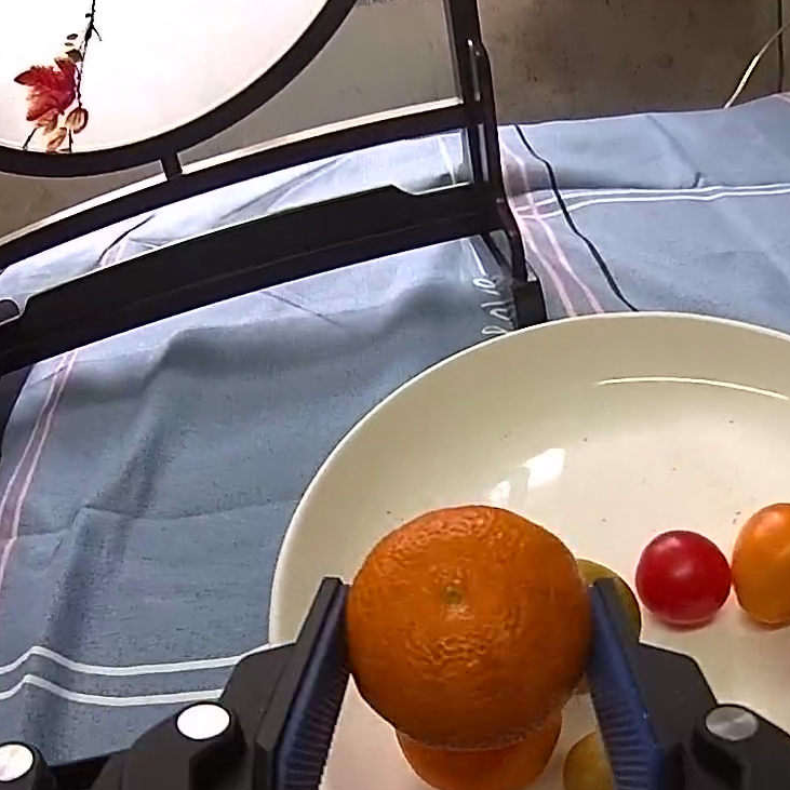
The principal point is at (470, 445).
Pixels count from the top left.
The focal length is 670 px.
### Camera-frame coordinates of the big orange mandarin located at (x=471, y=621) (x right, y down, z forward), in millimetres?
(1, 29, 101)

